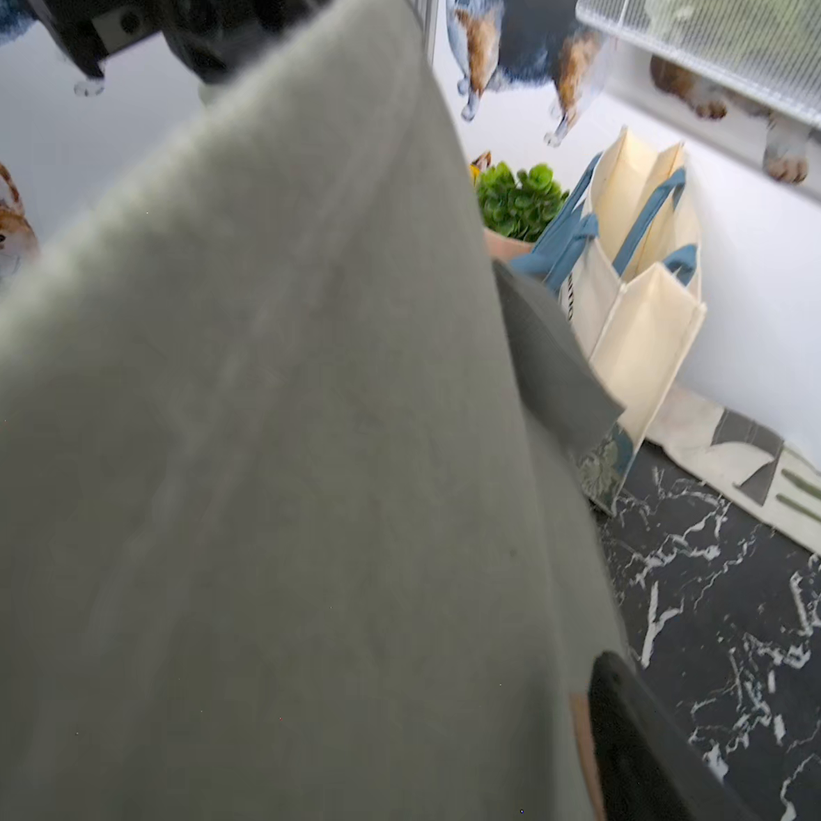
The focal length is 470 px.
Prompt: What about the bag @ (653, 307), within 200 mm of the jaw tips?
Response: no

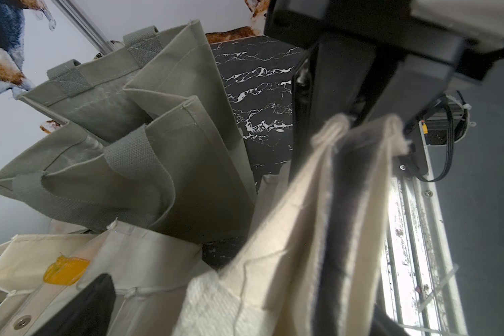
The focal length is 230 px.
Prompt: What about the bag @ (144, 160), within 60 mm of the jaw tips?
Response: no

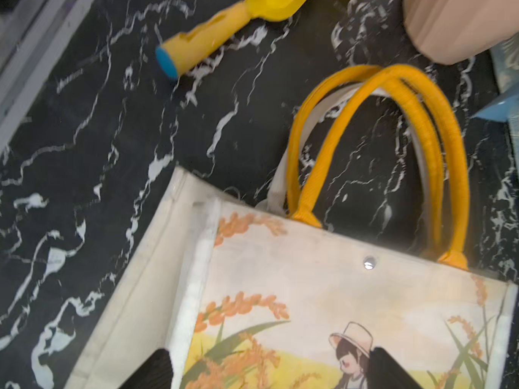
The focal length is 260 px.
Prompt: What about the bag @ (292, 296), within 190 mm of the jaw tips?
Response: yes

